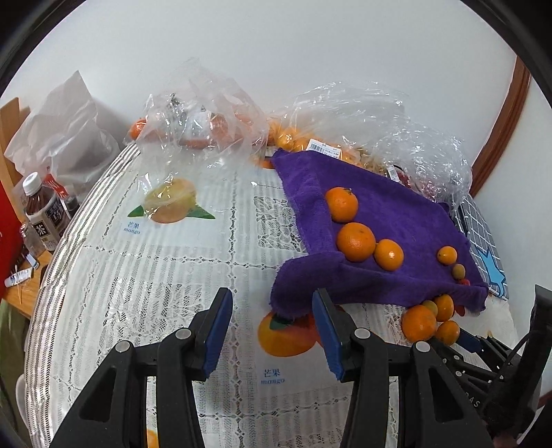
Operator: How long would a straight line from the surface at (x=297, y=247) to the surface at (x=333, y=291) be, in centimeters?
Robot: 6.5cm.
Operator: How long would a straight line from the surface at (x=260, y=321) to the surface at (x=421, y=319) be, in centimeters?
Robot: 15.3cm.
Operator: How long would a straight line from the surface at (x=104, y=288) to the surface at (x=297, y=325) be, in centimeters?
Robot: 15.6cm.
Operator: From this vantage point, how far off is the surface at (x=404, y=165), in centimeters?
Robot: 35.3cm.
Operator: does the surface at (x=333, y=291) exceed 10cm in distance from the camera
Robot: Yes.
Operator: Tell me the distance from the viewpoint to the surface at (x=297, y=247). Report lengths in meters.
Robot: 0.208m.
